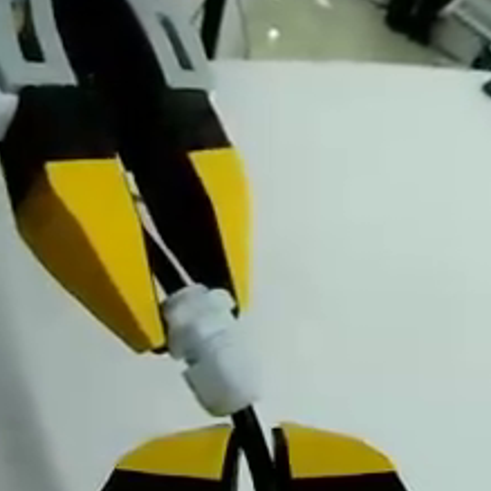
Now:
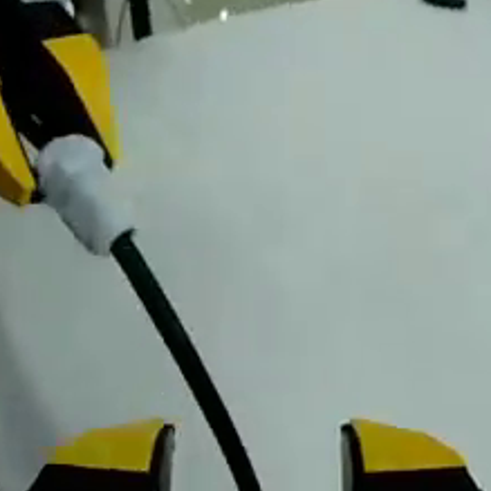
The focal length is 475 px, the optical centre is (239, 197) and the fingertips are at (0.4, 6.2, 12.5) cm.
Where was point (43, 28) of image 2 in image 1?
[189, 133]
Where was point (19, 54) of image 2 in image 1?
[158, 163]
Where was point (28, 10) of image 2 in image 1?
[172, 99]
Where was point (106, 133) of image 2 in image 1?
[239, 278]
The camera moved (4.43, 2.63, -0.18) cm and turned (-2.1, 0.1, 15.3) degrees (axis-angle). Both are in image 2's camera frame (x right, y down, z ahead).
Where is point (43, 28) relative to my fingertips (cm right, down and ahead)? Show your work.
Same point in image 1: (189, 133)
Lens distortion: too large to triangulate
Depth ≈ 13.9 cm
Right of the camera ≈ -6.4 cm
Down from the camera ≈ -5.5 cm
Offset = (right, down, depth) − fingertips = (-6.4, -5.5, 13.9) − (0.4, 6.2, 12.5) = (-6.8, -11.7, 1.4) cm
Between the fingers? no
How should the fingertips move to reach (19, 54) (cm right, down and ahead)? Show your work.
Same point in image 1: (158, 163)
Lens distortion: too large to triangulate
Depth ≈ 14.0 cm
Right of the camera ≈ -7.3 cm
Down from the camera ≈ -4.7 cm
Offset = (right, down, depth) − fingertips = (-7.3, -4.7, 14.0) − (0.4, 6.2, 12.5) = (-7.7, -10.9, 1.5) cm
Between the fingers? no
